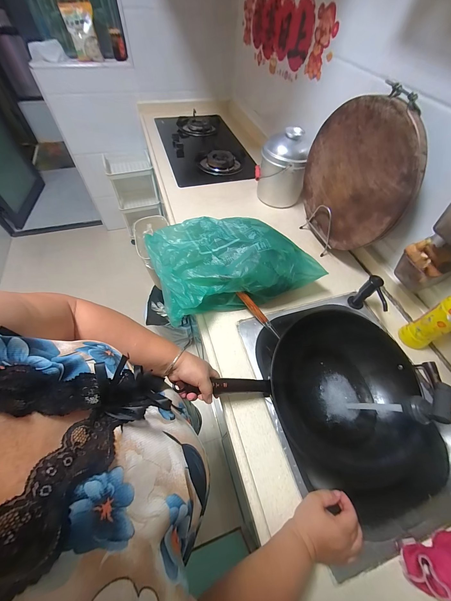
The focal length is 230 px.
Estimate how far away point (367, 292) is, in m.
0.609
